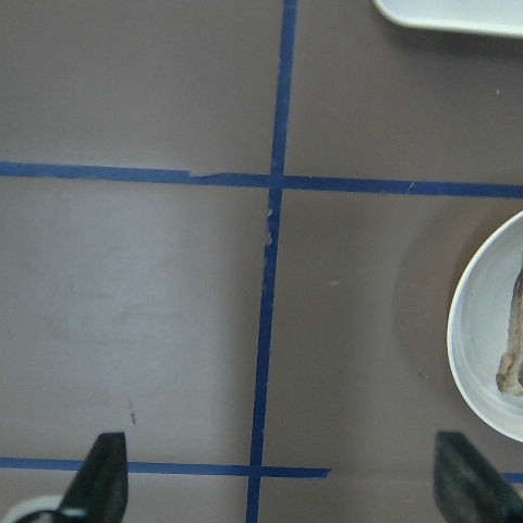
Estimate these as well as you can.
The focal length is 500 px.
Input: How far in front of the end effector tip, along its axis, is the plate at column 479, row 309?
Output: 9.1 in
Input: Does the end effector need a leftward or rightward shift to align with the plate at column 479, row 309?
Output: right
